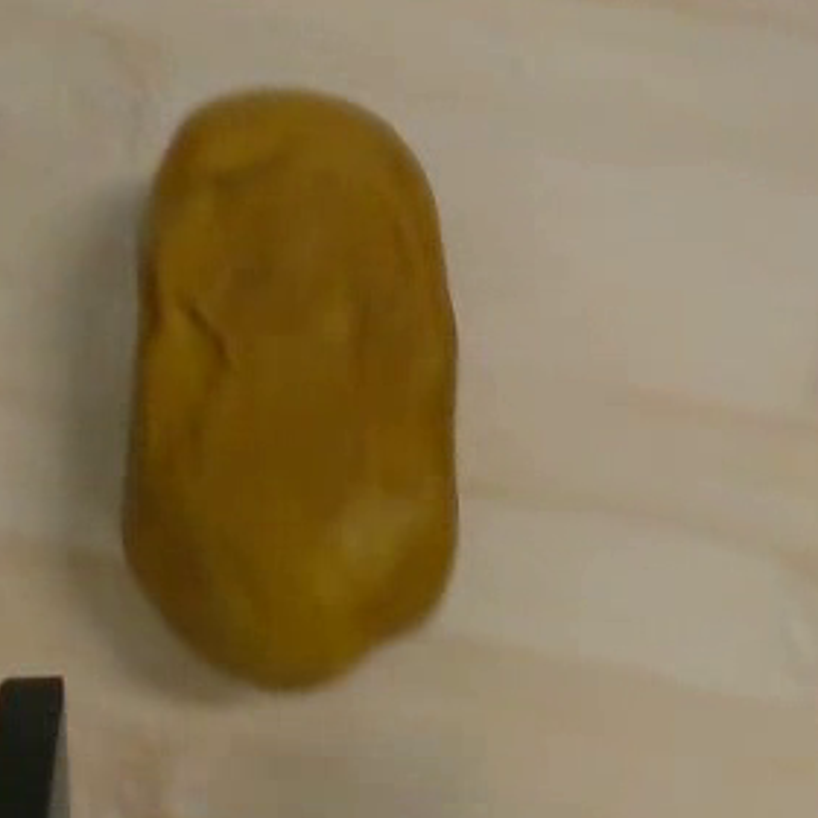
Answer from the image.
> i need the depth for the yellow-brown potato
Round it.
about 24 cm
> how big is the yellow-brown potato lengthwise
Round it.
about 9 cm
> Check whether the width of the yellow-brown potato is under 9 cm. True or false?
true
